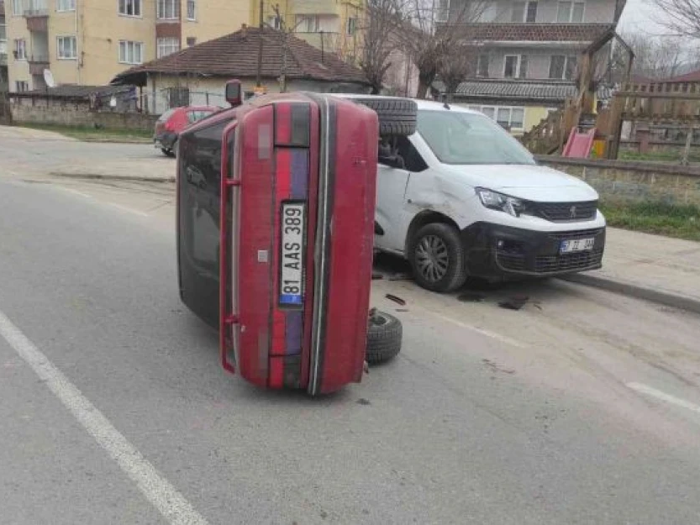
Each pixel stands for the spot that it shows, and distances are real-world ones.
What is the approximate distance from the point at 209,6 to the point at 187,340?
49407 millimetres

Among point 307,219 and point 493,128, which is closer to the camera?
point 307,219

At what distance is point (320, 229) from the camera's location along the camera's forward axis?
12.6ft

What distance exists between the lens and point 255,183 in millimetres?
3752

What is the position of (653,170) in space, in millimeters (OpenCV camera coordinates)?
(5049, -1542, 11705)

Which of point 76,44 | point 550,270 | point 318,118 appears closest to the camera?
point 318,118

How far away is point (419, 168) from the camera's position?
7.16 m

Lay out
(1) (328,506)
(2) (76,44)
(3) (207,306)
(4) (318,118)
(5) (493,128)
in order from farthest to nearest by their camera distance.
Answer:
(2) (76,44), (5) (493,128), (3) (207,306), (4) (318,118), (1) (328,506)

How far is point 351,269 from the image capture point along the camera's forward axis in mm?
3970

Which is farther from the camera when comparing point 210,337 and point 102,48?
point 102,48

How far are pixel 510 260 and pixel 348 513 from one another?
396 centimetres

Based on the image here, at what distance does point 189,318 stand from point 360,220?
236 cm

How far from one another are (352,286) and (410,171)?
11.4 ft

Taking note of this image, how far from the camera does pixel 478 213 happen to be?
21.7 feet

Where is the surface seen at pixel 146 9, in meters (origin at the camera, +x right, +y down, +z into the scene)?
(-14.77, -18.37, 49.18)

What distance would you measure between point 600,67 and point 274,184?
138 ft

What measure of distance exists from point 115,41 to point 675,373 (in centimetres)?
4972

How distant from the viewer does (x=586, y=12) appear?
44374 mm

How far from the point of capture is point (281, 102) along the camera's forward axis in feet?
12.4

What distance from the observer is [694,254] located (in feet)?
30.7

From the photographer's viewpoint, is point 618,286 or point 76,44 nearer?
point 618,286

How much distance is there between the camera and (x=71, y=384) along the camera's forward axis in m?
4.26

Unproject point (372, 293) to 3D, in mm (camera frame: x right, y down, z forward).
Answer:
(223, 310, 6851)
